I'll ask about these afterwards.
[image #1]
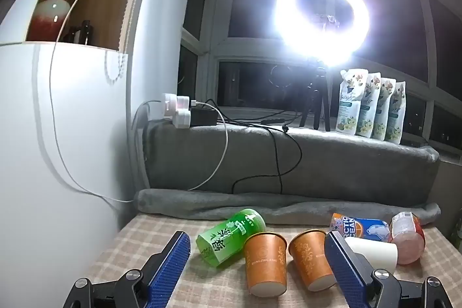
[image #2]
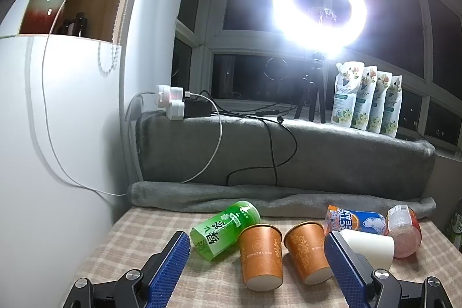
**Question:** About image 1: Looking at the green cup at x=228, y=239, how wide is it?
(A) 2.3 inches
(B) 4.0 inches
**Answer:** (A) 2.3 inches

